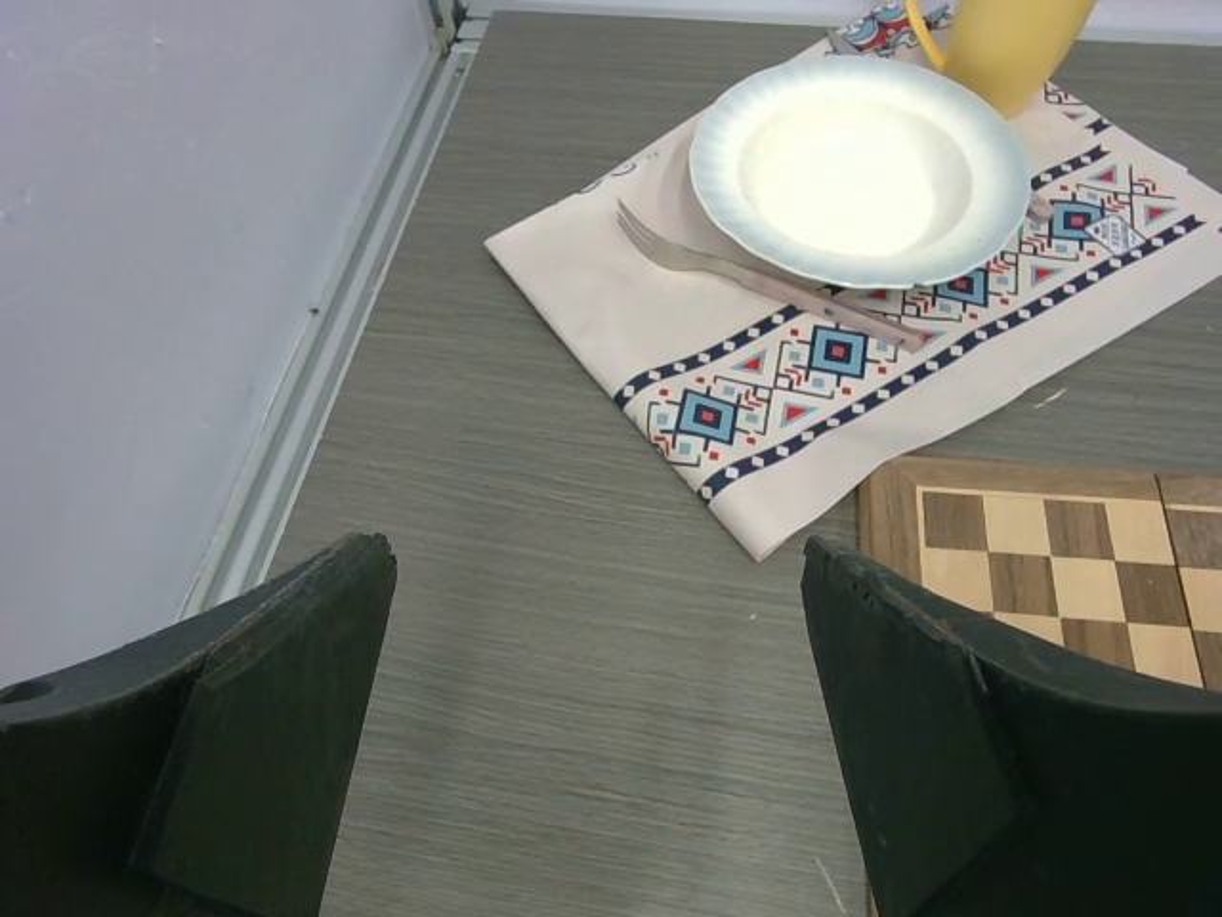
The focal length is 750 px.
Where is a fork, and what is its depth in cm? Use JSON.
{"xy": [673, 256], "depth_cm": 47.9}
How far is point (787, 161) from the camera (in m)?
0.499
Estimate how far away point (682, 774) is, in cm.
35.5
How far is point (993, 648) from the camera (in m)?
0.089
